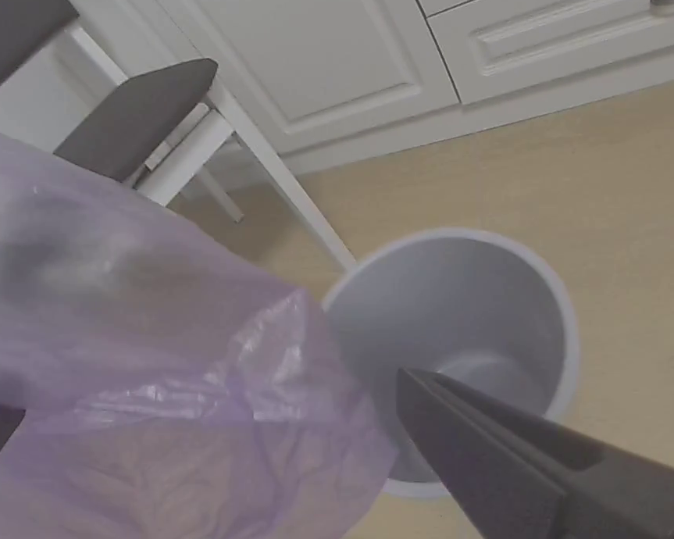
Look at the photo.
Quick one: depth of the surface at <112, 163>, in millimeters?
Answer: 364
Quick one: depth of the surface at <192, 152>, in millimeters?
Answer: 444
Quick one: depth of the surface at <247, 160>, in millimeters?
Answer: 932
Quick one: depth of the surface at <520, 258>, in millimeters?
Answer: 346
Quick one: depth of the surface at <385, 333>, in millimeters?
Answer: 473
